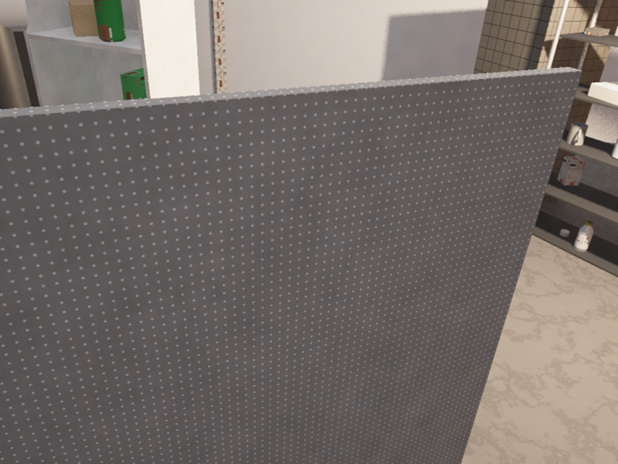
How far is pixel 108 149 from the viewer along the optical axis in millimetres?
407

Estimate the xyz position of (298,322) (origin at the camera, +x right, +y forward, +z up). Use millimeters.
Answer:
(-12, 596, -106)

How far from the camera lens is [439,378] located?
0.794 meters

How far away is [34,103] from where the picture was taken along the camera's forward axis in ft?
6.842

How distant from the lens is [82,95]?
1.466m

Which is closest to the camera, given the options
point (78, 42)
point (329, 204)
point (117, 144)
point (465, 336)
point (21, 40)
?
point (117, 144)

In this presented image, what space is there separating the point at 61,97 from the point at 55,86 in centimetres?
3.7

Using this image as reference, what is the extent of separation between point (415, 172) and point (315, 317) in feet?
0.675

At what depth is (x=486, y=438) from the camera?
150.3cm

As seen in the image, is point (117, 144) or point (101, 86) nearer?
point (117, 144)

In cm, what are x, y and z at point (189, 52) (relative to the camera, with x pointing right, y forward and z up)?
(-31.0, 131.0, 46.4)

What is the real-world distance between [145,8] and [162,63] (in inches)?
5.21

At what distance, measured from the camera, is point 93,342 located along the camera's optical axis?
48.7 cm

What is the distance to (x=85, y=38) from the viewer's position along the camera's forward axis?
1243 millimetres

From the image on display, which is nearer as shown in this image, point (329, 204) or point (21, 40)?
point (329, 204)

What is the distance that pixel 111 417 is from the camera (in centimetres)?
54.1

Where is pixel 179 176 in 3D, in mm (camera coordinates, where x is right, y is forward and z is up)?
(-114, 445, 49)

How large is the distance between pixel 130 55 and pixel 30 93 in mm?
906

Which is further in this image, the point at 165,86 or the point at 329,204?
the point at 165,86

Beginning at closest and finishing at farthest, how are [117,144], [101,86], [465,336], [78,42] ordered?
1. [117,144]
2. [465,336]
3. [78,42]
4. [101,86]

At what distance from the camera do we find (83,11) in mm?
1235

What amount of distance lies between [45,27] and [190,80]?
0.387 metres

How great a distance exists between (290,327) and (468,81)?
1.107 feet
